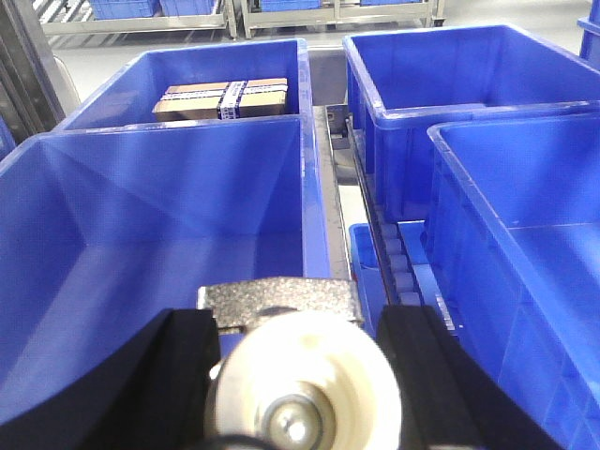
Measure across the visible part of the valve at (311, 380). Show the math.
Physical size ≈ 3.5 cm
Endpoints: (213, 380), (396, 380)
Size in pixels = 396 - 213 = 183 px
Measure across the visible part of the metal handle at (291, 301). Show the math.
Physical size ≈ 3.5 cm
Endpoints: (210, 309), (357, 296)
Size in pixels = √((357 - 210)² + (309 - 296)²) = 148 px
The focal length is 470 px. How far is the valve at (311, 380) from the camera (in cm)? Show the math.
Distance = focal length × physical size / size in pixels = 470 × 3.5 / 183 = 9.0 cm
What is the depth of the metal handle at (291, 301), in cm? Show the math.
Distance = focal length × physical size / size in pixels = 470 × 3.5 / 148 = 11.1 cm
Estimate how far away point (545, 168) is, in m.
0.562
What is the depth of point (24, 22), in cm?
71.4
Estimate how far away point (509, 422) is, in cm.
7.3
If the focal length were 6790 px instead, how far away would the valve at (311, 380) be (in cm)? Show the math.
Distance = focal length × physical size / size in pixels = 6790 × 3.5 / 183 = 129.9 cm
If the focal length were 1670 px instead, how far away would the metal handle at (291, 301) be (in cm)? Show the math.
Distance = focal length × physical size / size in pixels = 1670 × 3.5 / 148 = 39.5 cm
